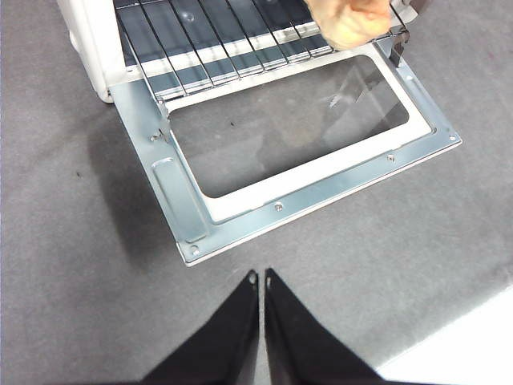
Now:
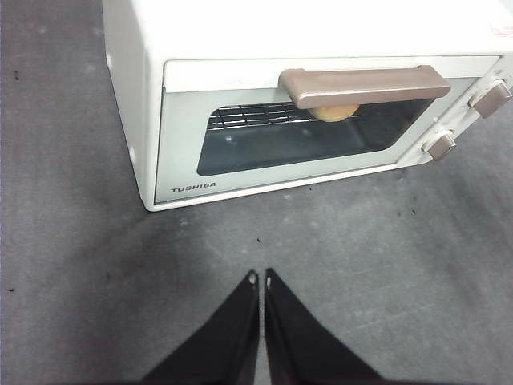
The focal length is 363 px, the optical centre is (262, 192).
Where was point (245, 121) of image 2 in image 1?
out of view
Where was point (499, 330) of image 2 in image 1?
[489, 186]
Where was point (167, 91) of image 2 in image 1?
out of view
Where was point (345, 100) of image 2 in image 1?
out of view
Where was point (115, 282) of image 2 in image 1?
[86, 179]
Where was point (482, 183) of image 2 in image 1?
[474, 40]
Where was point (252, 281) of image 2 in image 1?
on the gripper
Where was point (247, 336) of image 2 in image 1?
on the gripper
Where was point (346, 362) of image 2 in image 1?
on the gripper
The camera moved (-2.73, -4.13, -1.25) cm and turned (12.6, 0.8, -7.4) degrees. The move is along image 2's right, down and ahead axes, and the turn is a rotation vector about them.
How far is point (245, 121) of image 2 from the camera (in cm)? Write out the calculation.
In image 1: out of view, so can't triangulate
Depth ≈ 43.5 cm
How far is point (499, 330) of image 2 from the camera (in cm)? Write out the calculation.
In image 1: (489, 186)
Lens distortion: small
Corrected for the turn = (489, 186) rotated by (-12.6, -0.8, 7.4) degrees = (482, 296)
Disparity in y = 296 - 330 = -34 px
Pixels from centre = 296 - 192 = 104 px
Depth = (focal length × move down - pixels from centre × move ahead) / disparity = (363 × (-4.13) - 104 × (-1.25)) / (-34) = (-1499.19 - (-130)) / (-34) = -1369.19 / (-34) = 40.3 cm
